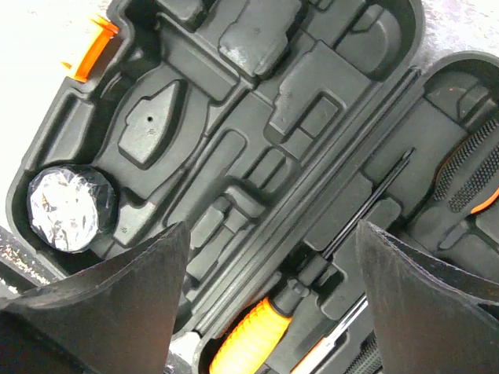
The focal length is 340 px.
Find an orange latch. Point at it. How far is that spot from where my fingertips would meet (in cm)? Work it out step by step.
Where the fingertips would meet: at (272, 228), depth ≈ 14.9 cm
Orange latch: at (106, 31), depth ≈ 17.9 cm
Ahead = object depth − fingertip depth = 17.9 − 14.9 = 3.0 cm
Right of the fingertips ≈ -8.8 cm
Down from the fingertips ≈ -10.1 cm
Distance = √(ahead² + right² + down²) = √(3.0² + (-8.8)² + (-10.1)²) = 13.7 cm
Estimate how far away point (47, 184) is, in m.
0.204
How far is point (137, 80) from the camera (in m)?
0.212
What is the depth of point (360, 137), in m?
0.182
